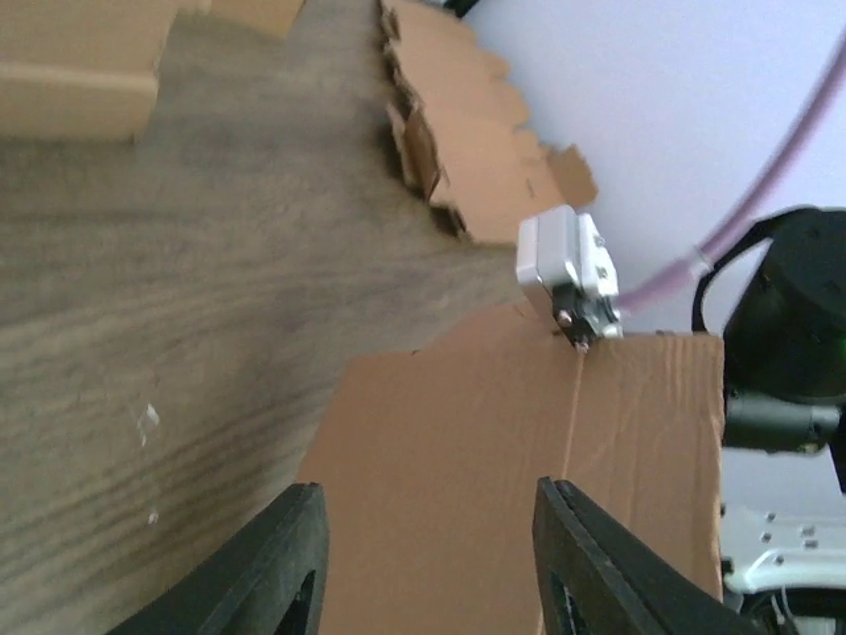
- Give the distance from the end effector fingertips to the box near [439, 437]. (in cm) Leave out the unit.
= 13.5
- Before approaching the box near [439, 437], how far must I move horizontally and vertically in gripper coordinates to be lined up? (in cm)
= right 0.4, down 7.1
